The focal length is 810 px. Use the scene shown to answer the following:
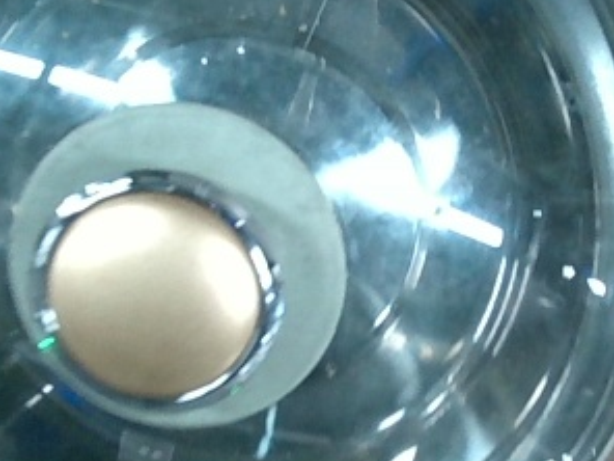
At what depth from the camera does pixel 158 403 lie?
151 mm

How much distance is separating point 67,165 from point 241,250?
0.045 meters

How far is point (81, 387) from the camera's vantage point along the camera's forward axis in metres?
0.155

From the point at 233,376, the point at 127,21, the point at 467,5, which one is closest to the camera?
the point at 233,376

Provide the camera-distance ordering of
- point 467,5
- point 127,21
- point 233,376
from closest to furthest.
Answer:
point 233,376 < point 467,5 < point 127,21

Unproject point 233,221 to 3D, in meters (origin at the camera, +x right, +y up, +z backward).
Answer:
(-0.013, 0.001, -0.149)

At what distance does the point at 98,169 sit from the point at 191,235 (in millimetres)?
33

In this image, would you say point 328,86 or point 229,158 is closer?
point 229,158

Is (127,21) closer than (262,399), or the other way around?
(262,399)

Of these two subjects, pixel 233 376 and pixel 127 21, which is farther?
pixel 127 21

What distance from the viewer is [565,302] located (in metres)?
0.224

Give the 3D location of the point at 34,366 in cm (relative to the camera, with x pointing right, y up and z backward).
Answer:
(-8.6, -4.4, -26.5)

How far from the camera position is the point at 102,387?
0.151 m

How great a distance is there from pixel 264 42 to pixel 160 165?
121 millimetres

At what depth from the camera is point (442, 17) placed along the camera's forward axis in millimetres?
248

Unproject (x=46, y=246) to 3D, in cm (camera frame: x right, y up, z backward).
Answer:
(-4.5, -0.3, -14.9)

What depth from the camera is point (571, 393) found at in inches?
8.34

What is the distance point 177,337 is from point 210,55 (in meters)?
0.153

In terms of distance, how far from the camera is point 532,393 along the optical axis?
0.224 metres

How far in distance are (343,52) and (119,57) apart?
7.1 centimetres

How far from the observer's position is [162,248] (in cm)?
14.6

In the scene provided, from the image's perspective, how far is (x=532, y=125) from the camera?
23.5 cm
